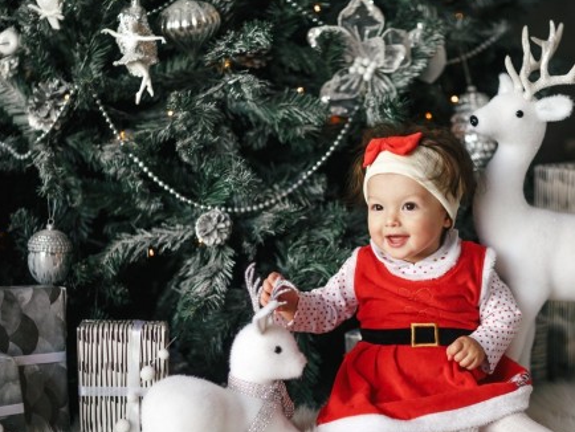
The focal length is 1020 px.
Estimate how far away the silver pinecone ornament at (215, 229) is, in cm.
167.3
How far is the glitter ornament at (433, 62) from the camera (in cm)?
183.8
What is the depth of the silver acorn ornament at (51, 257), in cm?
165.7
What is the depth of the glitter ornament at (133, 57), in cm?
161.3
